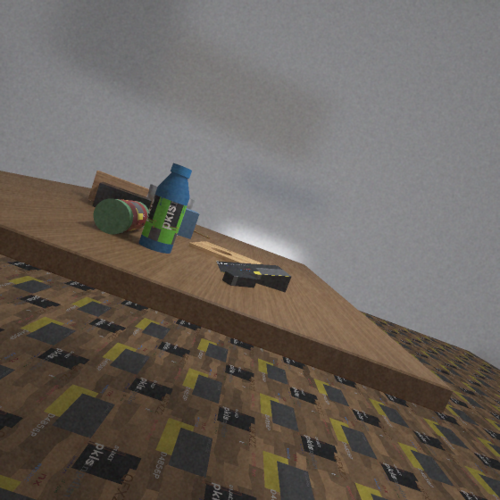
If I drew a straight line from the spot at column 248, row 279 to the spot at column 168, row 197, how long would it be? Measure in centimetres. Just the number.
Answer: 17
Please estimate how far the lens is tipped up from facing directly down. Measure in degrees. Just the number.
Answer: 84
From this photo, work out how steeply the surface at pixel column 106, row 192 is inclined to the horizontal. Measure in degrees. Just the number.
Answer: 90
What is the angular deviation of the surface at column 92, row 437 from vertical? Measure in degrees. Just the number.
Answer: 90
